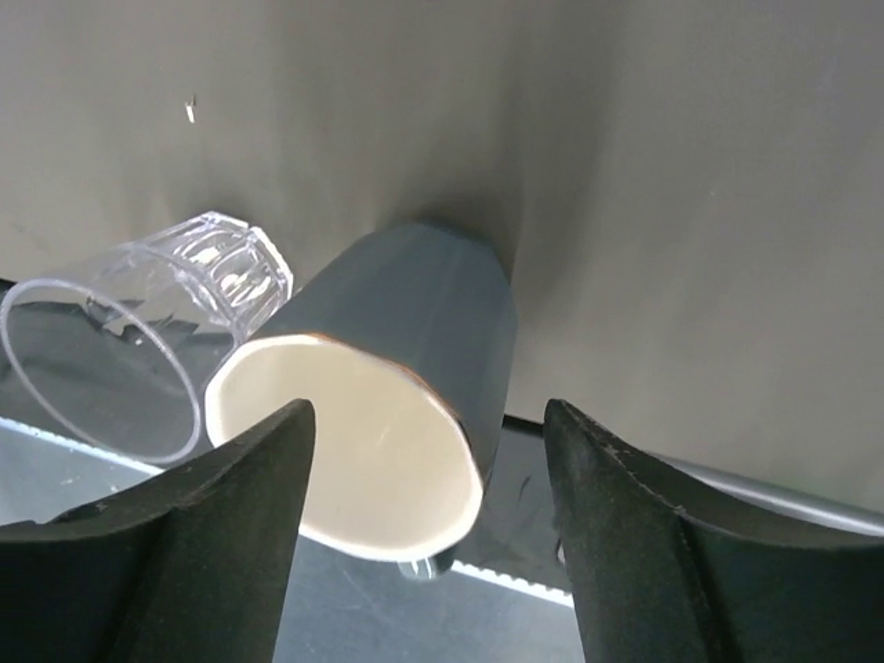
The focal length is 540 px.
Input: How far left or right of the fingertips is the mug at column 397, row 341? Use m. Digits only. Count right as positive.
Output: -0.007
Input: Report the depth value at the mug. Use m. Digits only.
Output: 0.134
